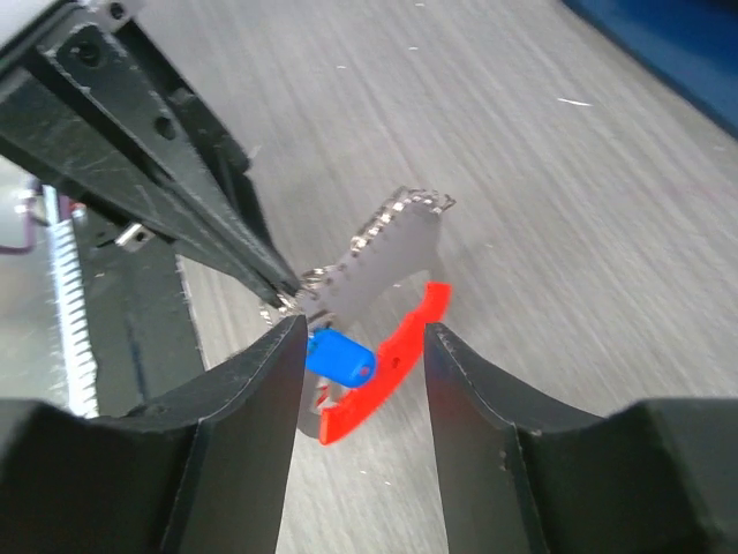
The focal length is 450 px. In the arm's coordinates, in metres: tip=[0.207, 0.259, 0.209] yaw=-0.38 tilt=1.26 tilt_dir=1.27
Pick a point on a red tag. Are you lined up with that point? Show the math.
Red tag: at (386, 367)
Where the gripper would land if lowered straight down: (428, 399)
Error right in the image ≈ -0.011 m
Error up in the image ≈ 0.005 m
Image right, in the arm's axes = (cos(yaw), sin(yaw)) = (cos(-0.38), sin(-0.38)) = (0.929, -0.371)
Image up, in the arm's axes = (-sin(yaw), cos(yaw)) = (0.371, 0.929)
Move = error right × image right + error up × image up = -0.011 × (0.929, -0.371) + 0.005 × (0.371, 0.929) = (-0.008, 0.009) m
Goal = tip + move = (0.207, 0.259) + (-0.008, 0.009) = (0.199, 0.268) m
Distance to move = √((-0.008)² + 0.009²) = 0.012 m
Lined up (within 0.02 m)? 0.012 < 0.02, so yes
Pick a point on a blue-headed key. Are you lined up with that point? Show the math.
Blue-headed key: at (343, 357)
Where the gripper would land if lowered straight down: (428, 399)
Error right in the image ≈ -0.024 m
Error up in the image ≈ 0.003 m
Image right, in the arm's axes = (cos(yaw), sin(yaw)) = (cos(-0.38), sin(-0.38)) = (0.929, -0.371)
Image up, in the arm's axes = (-sin(yaw), cos(yaw)) = (0.371, 0.929)
Move = error right × image right + error up × image up = -0.024 × (0.929, -0.371) + 0.003 × (0.371, 0.929) = (-0.021, 0.012) m
Goal = tip + move = (0.207, 0.259) + (-0.021, 0.012) = (0.186, 0.271) m
Distance to move = √((-0.021)² + 0.012²) = 0.024 m
Lined up (within 0.02 m)? 0.024 ≥ 0.02, so no
